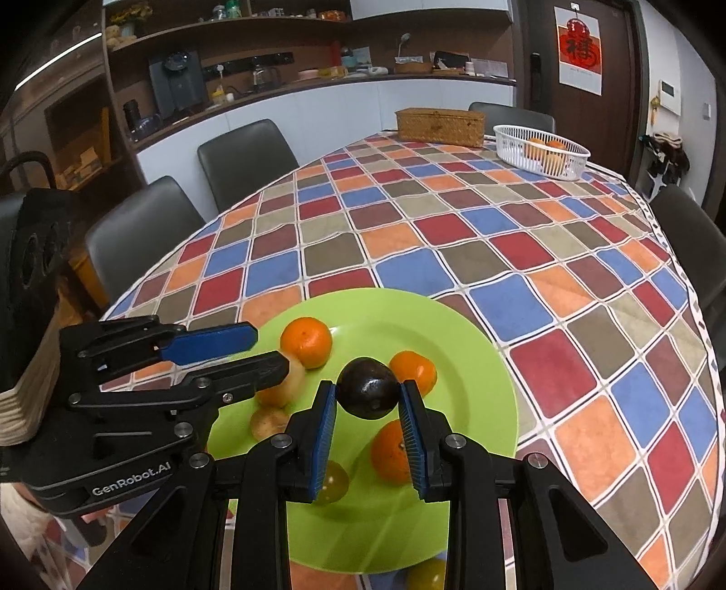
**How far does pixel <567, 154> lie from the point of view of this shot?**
408 millimetres

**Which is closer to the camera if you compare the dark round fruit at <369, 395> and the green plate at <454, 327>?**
The dark round fruit

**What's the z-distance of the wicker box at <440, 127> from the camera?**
641 millimetres

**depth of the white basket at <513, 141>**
474 millimetres

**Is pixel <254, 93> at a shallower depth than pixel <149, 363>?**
No

